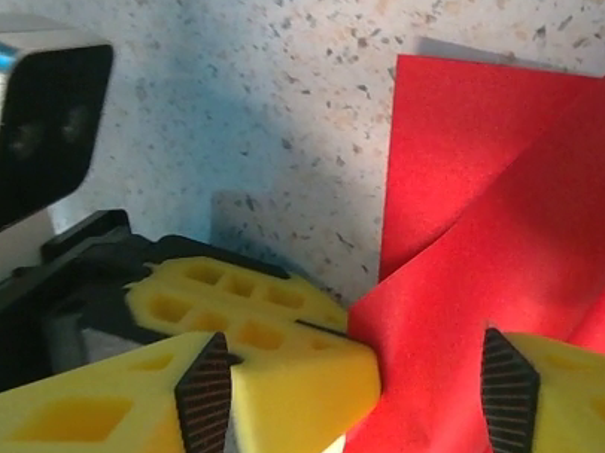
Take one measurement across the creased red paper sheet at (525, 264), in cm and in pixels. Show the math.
Real size ≈ 3.2 cm
Edge pixels: (461, 216), (586, 309)
Apparent size = √((586 − 461)² + (309 − 216)²) = 156 px
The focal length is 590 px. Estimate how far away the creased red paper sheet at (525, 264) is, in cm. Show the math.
Distance from the camera = focal length × real size ÷ apparent size = 590 × 3.2 ÷ 156 = 12.1 cm
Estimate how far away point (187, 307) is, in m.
0.141
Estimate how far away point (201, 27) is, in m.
0.196
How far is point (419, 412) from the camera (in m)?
0.139
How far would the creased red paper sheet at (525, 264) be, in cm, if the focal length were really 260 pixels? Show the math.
Distance from the camera = focal length × real size ÷ apparent size = 260 × 3.2 ÷ 156 = 5.3 cm
